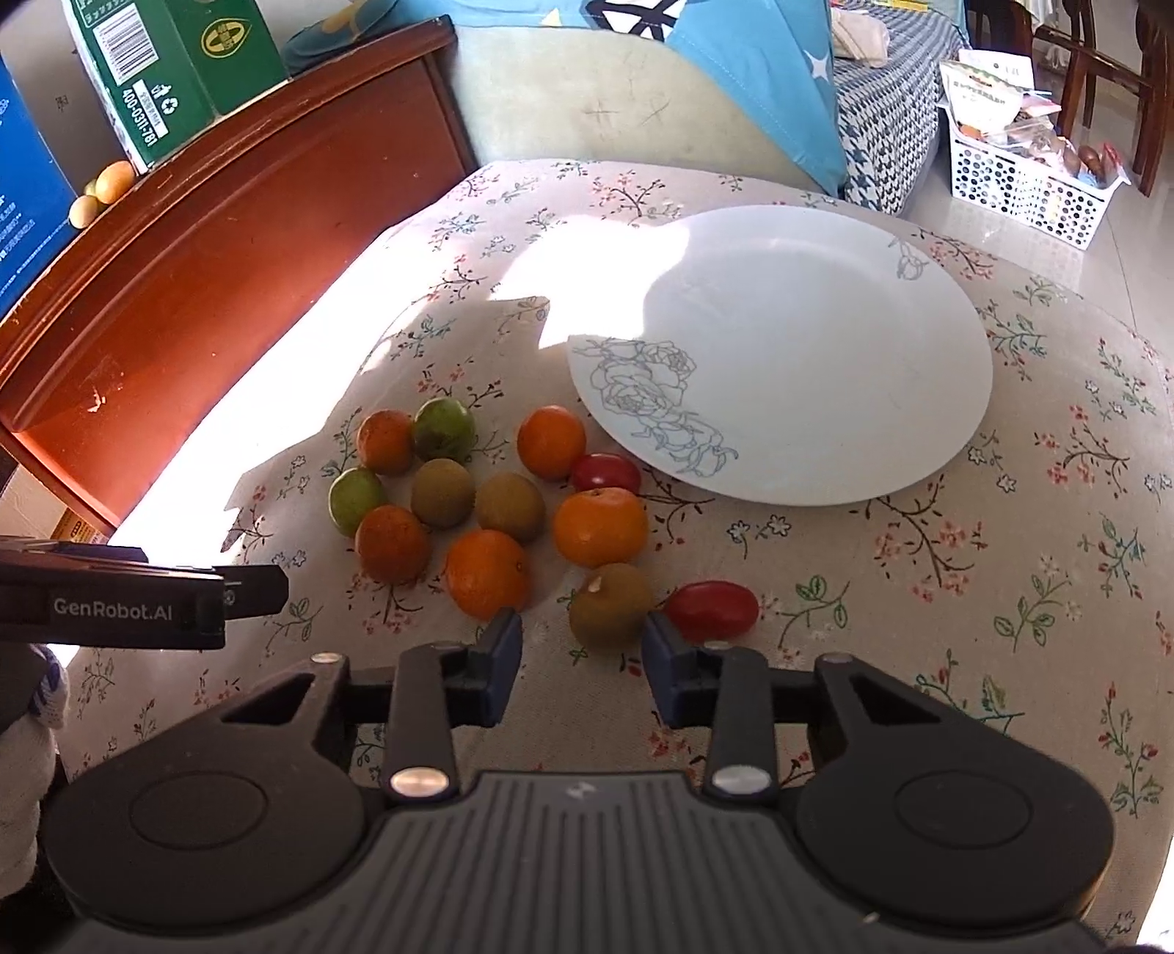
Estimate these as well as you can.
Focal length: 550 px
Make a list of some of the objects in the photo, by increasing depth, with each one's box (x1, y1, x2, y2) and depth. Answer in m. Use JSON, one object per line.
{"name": "red cherry tomato", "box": [663, 580, 759, 644], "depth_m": 0.169}
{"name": "brown round fruit", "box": [569, 564, 656, 652], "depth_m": 0.170}
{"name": "small orange fruit", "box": [444, 529, 531, 622], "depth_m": 0.184}
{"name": "small orange fruit", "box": [553, 487, 648, 569], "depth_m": 0.185}
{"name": "small orange fruit", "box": [354, 504, 431, 586], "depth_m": 0.203}
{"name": "brown round fruit", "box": [475, 472, 546, 545], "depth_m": 0.204}
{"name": "red cherry tomato", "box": [570, 453, 641, 494], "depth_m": 0.210}
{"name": "small orange fruit", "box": [517, 405, 586, 481], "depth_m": 0.215}
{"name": "brown round fruit", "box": [410, 458, 475, 529], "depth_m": 0.218}
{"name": "green round fruit", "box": [329, 467, 387, 537], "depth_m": 0.227}
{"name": "white plate", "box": [567, 206, 993, 506], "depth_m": 0.231}
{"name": "green round fruit", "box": [412, 396, 476, 462], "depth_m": 0.232}
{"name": "small orange fruit", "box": [356, 410, 414, 476], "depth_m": 0.239}

